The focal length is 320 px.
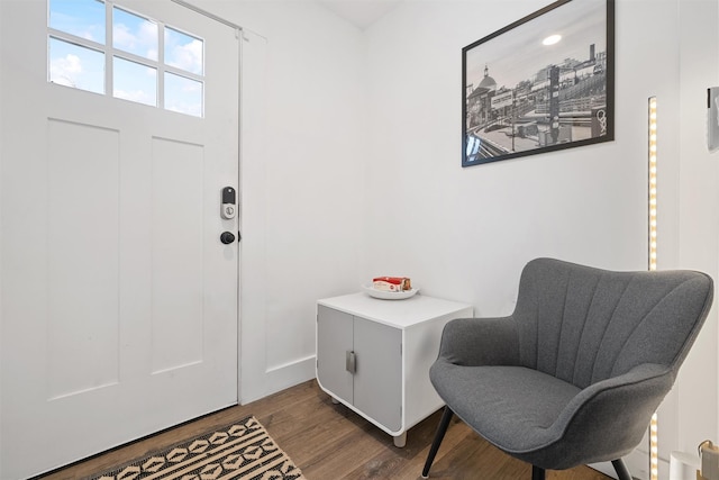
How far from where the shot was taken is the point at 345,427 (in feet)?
5.29

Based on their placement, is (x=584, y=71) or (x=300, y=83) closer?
(x=584, y=71)

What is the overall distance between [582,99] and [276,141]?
63.2 inches

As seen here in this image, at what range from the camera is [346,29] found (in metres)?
2.36

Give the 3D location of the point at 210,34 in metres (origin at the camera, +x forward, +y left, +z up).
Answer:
(1.71, 0.80, 1.10)

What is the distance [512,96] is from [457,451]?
1.74 meters

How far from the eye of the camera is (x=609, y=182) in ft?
4.38

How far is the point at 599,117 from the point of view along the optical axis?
1.35m

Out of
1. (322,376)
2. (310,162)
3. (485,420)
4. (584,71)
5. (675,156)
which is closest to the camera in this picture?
(485,420)

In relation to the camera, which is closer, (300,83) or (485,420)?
(485,420)

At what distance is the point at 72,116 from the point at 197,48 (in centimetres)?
70

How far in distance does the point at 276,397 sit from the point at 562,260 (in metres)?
1.72

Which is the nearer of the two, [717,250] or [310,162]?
[717,250]

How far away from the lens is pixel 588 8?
4.53ft

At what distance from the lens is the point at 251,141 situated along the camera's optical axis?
6.11 feet

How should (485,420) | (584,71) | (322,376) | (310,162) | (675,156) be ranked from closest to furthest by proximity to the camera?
(485,420), (675,156), (584,71), (322,376), (310,162)

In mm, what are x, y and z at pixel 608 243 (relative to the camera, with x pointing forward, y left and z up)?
(1341, -1047, -14)

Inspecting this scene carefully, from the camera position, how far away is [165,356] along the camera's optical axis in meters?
1.59

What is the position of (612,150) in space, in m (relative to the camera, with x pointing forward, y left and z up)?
(1.33, -1.05, 0.37)

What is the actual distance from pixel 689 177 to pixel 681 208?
0.11m

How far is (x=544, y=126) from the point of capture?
1524 millimetres

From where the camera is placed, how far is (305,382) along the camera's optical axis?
2.11 meters

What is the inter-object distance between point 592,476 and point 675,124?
1410 mm
